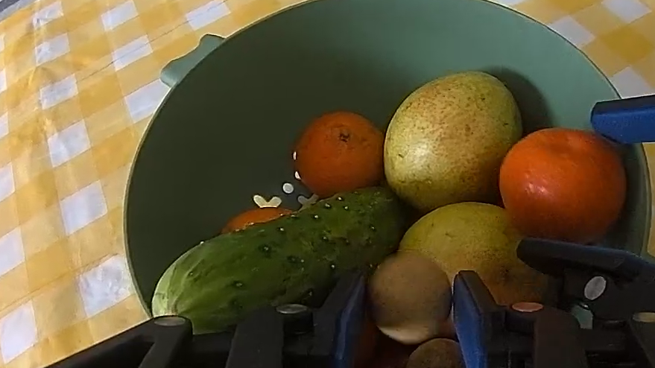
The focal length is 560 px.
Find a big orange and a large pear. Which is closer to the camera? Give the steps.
Big orange: pixel (562, 185), depth ≈ 18.4 cm
Large pear: pixel (454, 140), depth ≈ 22.9 cm
Compare the depths: 18.4 < 22.9
Closer to the camera: big orange
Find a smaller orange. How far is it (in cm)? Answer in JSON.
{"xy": [340, 153], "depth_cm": 25.8}
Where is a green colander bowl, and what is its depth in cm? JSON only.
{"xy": [226, 103], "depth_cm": 24.5}
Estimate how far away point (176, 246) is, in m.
0.207
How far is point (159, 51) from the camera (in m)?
0.359
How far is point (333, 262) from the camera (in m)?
0.170
